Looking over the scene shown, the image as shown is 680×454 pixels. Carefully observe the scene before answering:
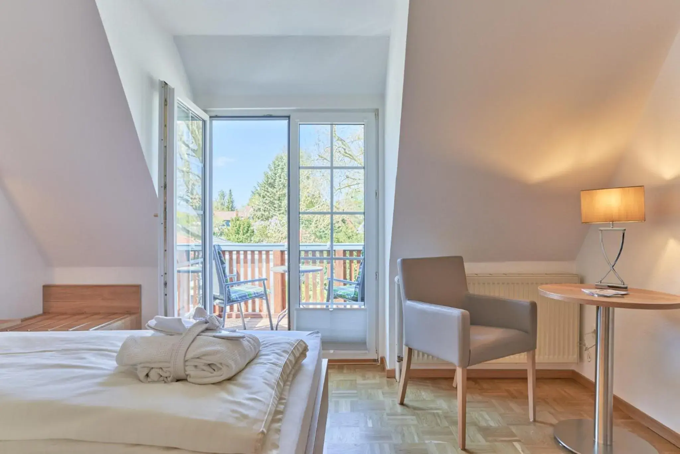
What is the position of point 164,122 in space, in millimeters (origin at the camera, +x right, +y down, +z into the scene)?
(-1044, -620, 2447)

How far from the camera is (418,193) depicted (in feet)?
8.46

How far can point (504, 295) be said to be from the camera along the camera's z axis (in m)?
2.83

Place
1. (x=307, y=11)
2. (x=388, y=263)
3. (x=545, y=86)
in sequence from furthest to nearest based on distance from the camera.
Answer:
(x=388, y=263), (x=307, y=11), (x=545, y=86)

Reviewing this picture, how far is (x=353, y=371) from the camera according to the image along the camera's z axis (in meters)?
3.04

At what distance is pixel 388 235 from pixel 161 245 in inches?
57.9

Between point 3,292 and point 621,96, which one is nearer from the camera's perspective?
point 621,96

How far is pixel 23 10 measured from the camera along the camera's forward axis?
1951mm

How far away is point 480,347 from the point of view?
209 cm

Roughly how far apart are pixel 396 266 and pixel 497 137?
1096 millimetres

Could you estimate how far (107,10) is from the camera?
202 centimetres

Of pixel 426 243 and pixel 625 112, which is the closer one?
pixel 625 112

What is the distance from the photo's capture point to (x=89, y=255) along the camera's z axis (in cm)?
294

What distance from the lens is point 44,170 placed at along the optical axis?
2.50 metres

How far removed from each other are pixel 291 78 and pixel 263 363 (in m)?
2.31

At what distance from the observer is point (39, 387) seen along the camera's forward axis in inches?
42.4

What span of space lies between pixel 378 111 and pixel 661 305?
7.02ft

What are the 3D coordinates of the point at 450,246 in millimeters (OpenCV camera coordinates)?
(768, 134, 2873)

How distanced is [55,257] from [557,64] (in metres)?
3.41

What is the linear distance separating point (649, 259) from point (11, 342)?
297 centimetres

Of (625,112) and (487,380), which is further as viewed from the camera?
(487,380)

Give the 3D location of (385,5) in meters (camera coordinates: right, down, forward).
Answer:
(0.27, -1.31, 2.44)

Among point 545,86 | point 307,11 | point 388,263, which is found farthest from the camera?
point 388,263
